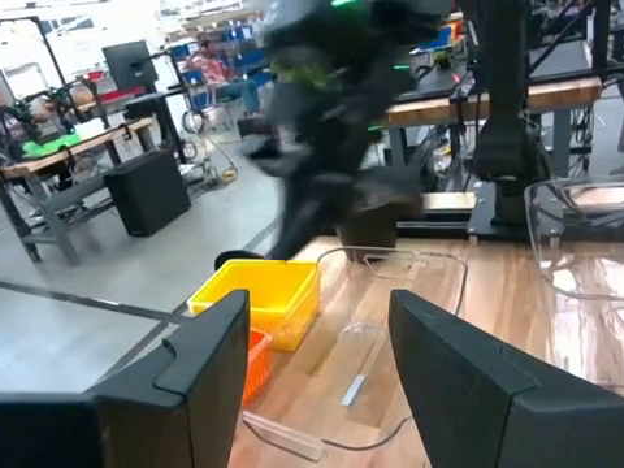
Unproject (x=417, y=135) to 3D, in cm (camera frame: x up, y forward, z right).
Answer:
(43.5, 189.7, 46.6)

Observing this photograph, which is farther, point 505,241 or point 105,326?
point 105,326

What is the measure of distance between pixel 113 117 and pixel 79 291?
5.419 ft

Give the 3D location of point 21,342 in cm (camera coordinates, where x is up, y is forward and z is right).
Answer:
(-62.9, 232.2, -168.5)

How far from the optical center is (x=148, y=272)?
2.794 m

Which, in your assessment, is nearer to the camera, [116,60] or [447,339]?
[447,339]

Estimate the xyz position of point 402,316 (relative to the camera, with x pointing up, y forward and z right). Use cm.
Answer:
(-1.8, 9.5, 2.0)

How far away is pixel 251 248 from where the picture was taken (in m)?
2.790

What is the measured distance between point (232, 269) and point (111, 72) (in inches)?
150.18

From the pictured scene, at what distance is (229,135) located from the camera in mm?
5258

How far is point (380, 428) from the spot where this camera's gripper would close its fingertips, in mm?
353

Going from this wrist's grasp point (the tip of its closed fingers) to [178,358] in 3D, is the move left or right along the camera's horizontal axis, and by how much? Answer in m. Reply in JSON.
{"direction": "left", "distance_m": 0.025}

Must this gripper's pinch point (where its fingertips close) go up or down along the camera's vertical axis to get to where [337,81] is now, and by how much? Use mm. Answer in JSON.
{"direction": "up", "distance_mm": 123}

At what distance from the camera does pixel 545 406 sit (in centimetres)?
5.6

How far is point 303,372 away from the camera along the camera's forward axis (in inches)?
19.68

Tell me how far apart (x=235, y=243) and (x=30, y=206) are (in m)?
1.961

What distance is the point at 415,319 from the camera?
89 mm

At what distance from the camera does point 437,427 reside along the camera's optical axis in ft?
0.268

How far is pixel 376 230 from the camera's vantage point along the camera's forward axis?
2.148ft

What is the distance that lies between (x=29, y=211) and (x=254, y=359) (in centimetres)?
381.1

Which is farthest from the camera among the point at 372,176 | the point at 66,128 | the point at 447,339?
the point at 66,128

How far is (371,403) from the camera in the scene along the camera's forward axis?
0.440 meters

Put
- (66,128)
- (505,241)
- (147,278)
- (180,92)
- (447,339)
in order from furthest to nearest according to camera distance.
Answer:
(180,92)
(66,128)
(147,278)
(505,241)
(447,339)

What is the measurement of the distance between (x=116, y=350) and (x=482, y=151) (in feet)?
6.759

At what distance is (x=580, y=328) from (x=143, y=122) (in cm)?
368.4

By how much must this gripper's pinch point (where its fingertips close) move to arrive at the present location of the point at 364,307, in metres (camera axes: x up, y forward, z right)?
(-0.082, 0.480, 0.069)

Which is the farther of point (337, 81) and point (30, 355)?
point (30, 355)
